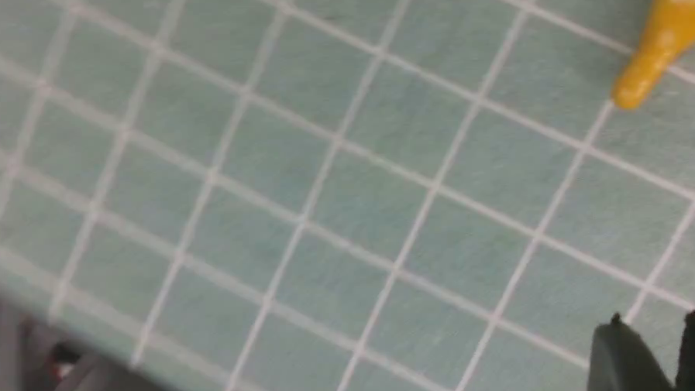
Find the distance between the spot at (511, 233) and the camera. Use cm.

Around 30.2 cm.

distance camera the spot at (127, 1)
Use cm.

It's 34.8 cm away.

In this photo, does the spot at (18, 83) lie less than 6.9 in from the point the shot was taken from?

no

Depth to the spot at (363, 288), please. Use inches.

It's 12.7 in away.

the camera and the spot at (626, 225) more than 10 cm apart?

yes

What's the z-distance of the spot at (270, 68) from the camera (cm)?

Its depth is about 32.8 cm.

